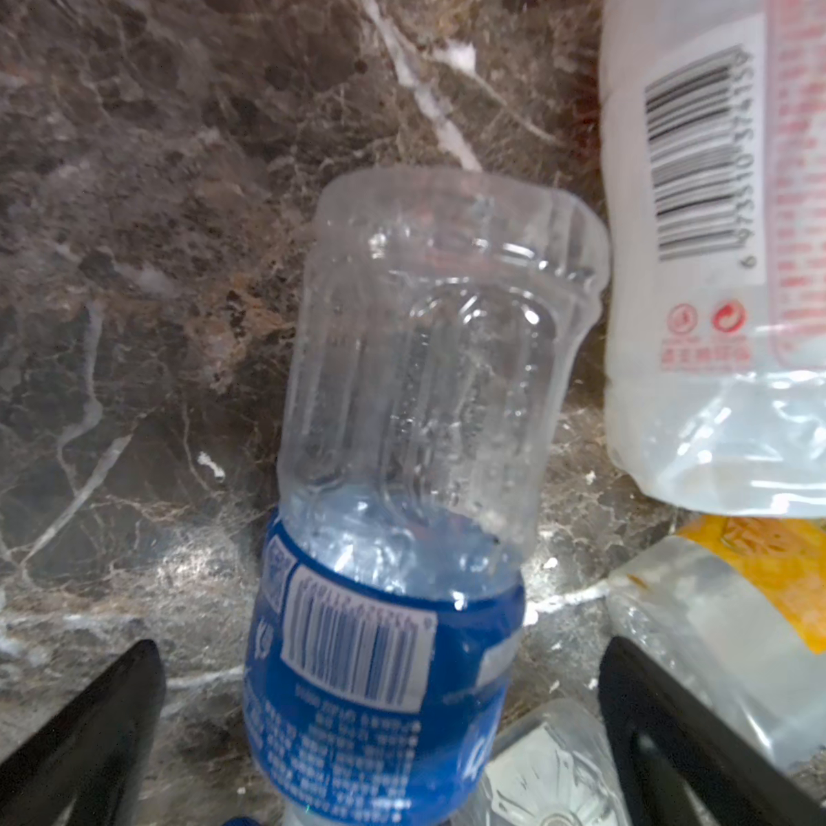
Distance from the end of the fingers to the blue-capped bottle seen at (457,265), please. 7.5 centimetres
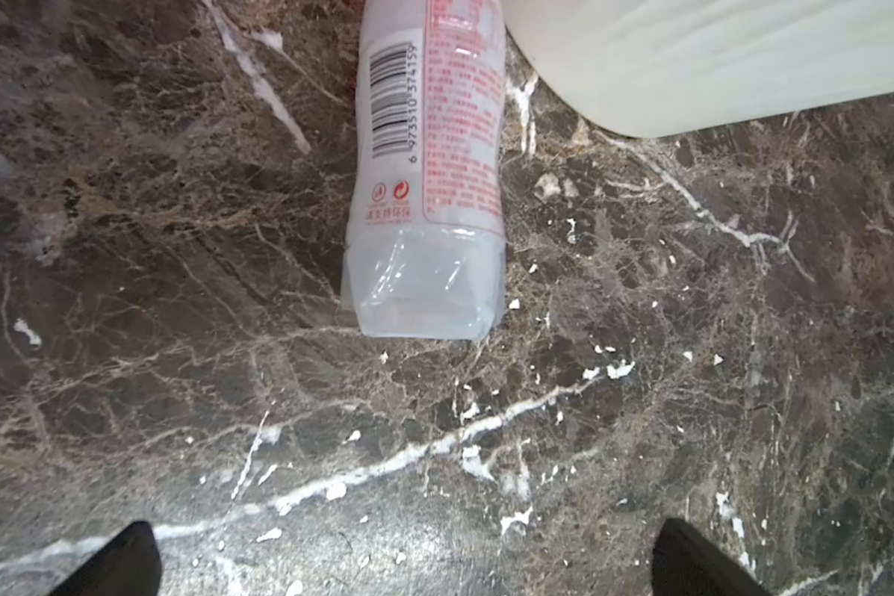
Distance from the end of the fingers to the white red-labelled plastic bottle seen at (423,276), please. 7.5 centimetres
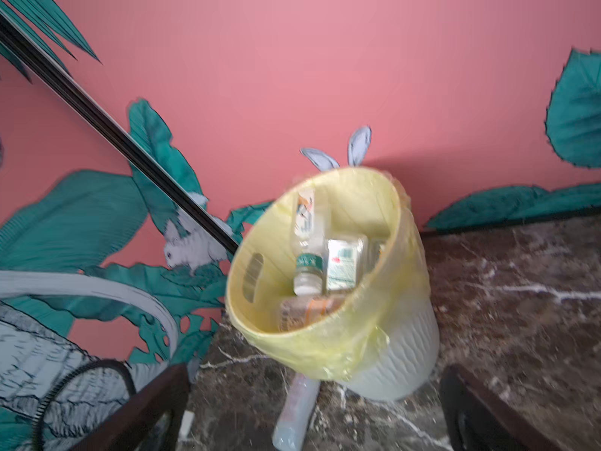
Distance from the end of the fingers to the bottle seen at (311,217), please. 29.3 centimetres
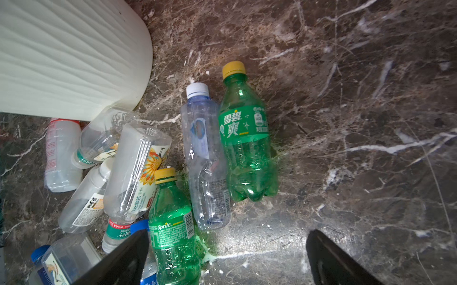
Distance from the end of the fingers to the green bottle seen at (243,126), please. 10.9 centimetres
